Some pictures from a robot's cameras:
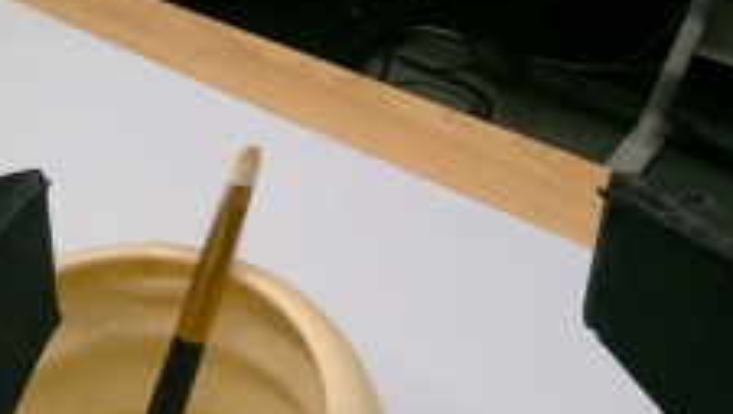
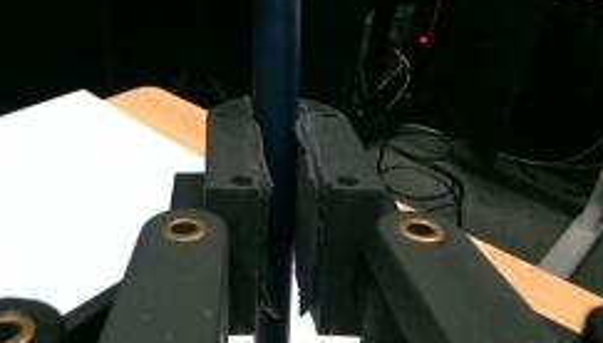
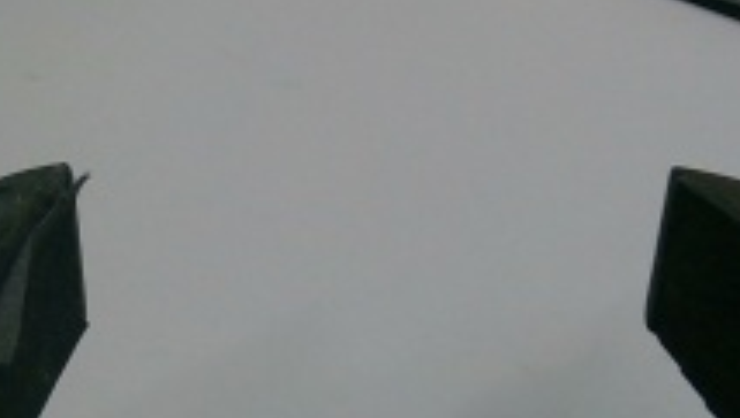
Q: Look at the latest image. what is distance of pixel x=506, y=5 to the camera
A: 0.297m.
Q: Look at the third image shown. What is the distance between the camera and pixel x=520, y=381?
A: 0.180m.
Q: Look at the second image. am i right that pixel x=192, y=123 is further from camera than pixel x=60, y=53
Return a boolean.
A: False
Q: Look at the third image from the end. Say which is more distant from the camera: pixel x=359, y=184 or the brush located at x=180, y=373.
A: Pixel x=359, y=184.
